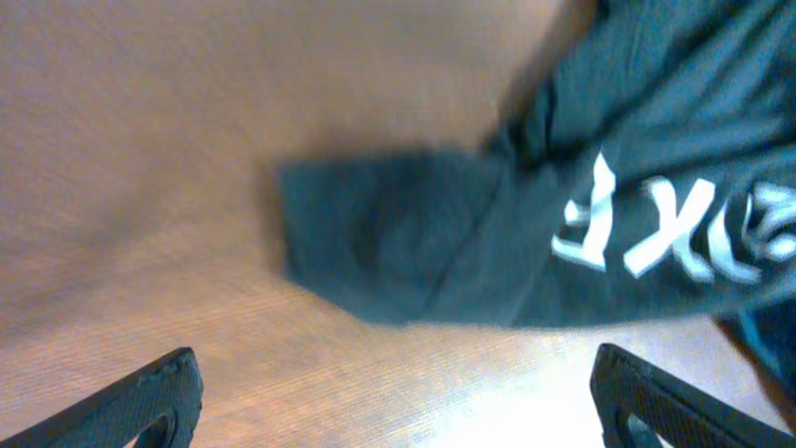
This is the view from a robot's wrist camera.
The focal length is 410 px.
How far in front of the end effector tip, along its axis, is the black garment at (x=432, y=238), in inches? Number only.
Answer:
6.1
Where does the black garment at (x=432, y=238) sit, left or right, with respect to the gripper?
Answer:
right
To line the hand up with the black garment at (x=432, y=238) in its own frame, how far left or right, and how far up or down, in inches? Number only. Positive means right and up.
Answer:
[0.8, -1.9]
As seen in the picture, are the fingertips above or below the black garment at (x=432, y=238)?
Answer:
below
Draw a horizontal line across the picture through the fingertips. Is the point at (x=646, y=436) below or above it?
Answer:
below
